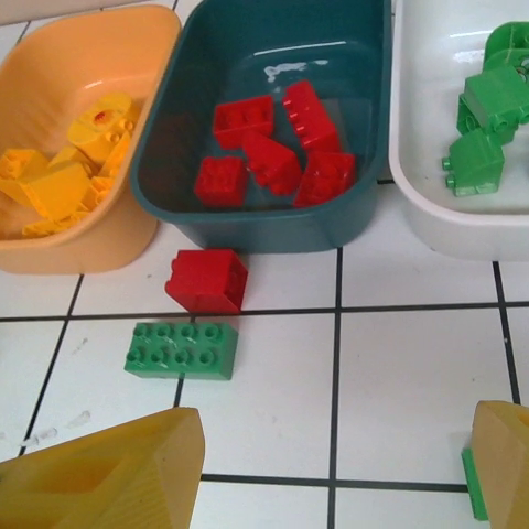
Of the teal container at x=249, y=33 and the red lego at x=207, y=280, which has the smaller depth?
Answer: red lego
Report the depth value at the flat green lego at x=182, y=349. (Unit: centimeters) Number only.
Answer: 26.0
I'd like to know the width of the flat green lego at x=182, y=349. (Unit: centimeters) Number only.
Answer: 3.3
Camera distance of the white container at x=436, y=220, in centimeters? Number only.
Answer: 23.2
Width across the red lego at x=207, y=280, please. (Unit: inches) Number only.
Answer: 2.0
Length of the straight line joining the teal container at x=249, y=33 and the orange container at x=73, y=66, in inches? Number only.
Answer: 7.0
